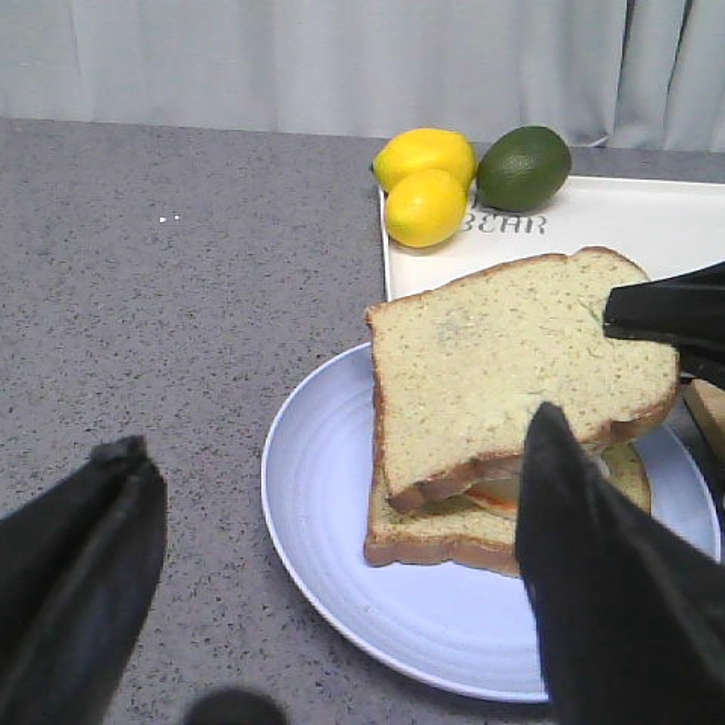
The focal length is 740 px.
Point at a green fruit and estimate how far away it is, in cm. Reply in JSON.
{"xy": [526, 166], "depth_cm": 60.4}
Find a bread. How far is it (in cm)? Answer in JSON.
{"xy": [472, 351], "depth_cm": 35.9}
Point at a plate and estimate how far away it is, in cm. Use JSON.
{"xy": [452, 626], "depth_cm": 34.0}
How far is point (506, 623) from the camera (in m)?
0.345
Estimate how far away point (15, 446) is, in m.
0.405
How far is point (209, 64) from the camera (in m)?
0.701
